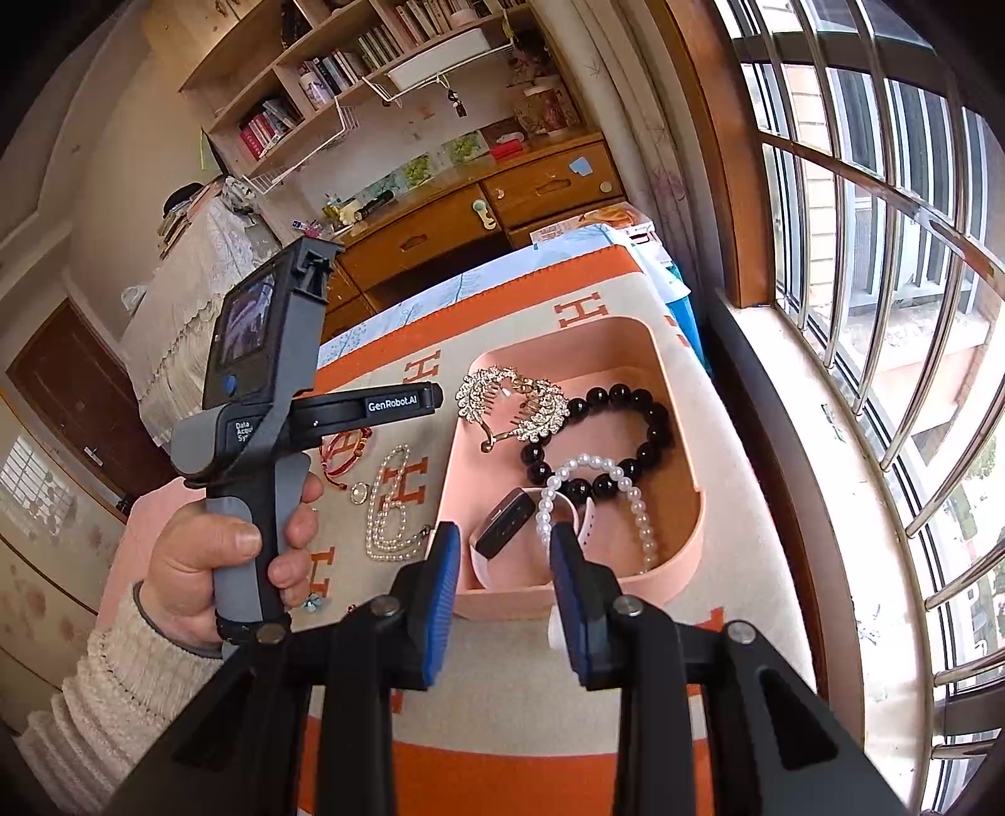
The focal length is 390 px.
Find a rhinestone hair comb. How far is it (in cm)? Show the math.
Pixel: (542, 412)
Edge pixels: (458, 416), (563, 392)
Apparent size = √((563 − 458)² + (416 − 392)²) = 108 px
Actual size ≈ 7.0 cm
Distance = focal length × actual size / apparent size = 390 × 7.0 / 108 = 25.3 cm
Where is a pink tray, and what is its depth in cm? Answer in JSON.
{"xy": [605, 352], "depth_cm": 26.4}
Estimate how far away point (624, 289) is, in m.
0.334
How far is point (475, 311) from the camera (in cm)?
43.0
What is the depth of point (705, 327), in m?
1.035
